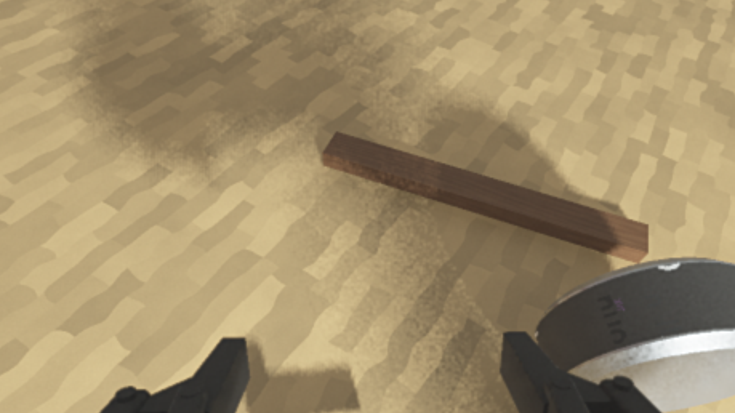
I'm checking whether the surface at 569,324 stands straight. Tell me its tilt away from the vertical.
20°
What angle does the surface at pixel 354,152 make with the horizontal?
1°
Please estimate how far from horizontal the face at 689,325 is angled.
19°
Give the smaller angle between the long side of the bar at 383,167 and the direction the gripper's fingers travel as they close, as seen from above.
21°
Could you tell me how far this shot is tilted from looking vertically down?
41°
